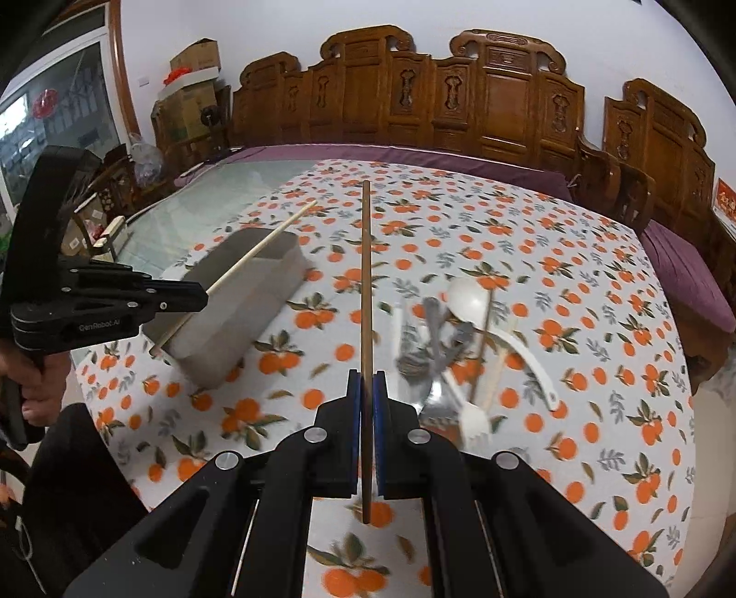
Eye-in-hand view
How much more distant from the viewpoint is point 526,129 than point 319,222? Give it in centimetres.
~41 cm

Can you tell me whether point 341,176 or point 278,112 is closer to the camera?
Point 341,176

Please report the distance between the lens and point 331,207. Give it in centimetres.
~50 cm

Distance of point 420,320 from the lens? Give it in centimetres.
~30 cm

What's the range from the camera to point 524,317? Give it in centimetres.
~29 cm

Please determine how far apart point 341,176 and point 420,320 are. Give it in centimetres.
~47 cm

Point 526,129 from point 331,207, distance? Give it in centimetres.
~101 cm

